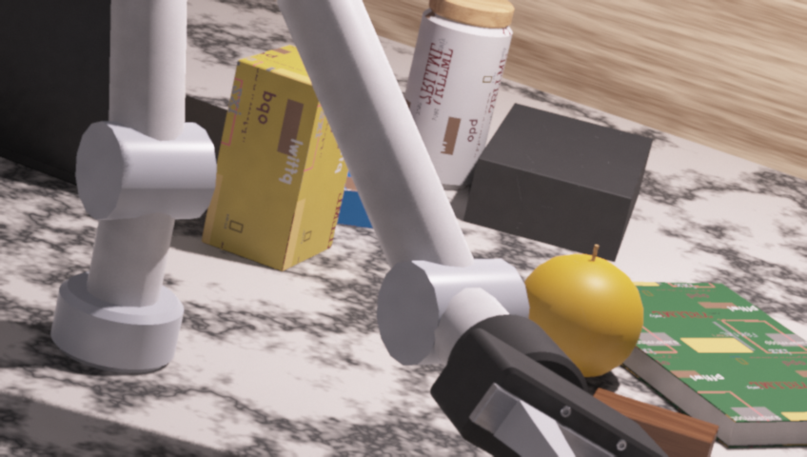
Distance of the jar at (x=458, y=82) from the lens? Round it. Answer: Approximately 1.7m.
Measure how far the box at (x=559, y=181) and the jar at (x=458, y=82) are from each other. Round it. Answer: Approximately 0.1m.
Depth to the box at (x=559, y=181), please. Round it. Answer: Approximately 1.6m.
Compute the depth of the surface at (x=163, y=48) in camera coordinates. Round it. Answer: Approximately 1.2m.
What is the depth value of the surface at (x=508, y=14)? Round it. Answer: Approximately 1.7m.
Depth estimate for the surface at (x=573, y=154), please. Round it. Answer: Approximately 1.7m.
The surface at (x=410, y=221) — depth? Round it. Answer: Approximately 1.1m.
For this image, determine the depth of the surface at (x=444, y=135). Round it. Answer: Approximately 1.7m.
